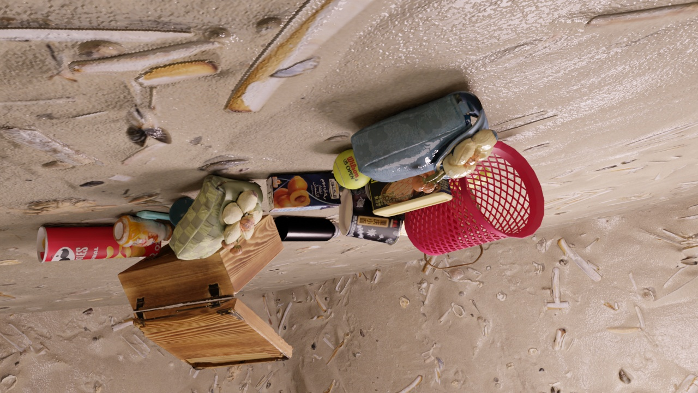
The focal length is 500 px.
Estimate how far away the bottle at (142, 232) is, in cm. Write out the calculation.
Edge pixels: (113, 227), (169, 239)
True span parallel to the image plane: about 11.5 cm
Span in pixels = sqrt((169 - 113)^2 + (239 - 227)^2) = 57 px
Distance = focal length * true span / span in pixels = 500 * 11.5 / 57 = 100.9 cm
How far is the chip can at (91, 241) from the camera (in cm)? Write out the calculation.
Edge pixels: (37, 249), (161, 243)
True span parallel to the image plane: about 25.4 cm
Span in pixels = sqrt((161 - 37)^2 + (249 - 243)^2) = 124 px
Distance = focal length * true span / span in pixels = 500 * 25.4 / 124 = 102.4 cm
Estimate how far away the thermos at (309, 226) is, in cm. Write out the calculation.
Edge pixels: (277, 228), (337, 228)
True span parallel to the image plane: about 15.8 cm
Span in pixels = 337 - 277 = 60 px
Distance = focal length * true span / span in pixels = 500 * 15.8 / 60 = 131.7 cm
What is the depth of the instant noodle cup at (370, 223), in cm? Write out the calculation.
Edge pixels: (338, 216), (403, 216)
True span parallel to the image plane: about 13.7 cm
Span in pixels = 403 - 338 = 65 px
Distance = focal length * true span / span in pixels = 500 * 13.7 / 65 = 105.4 cm
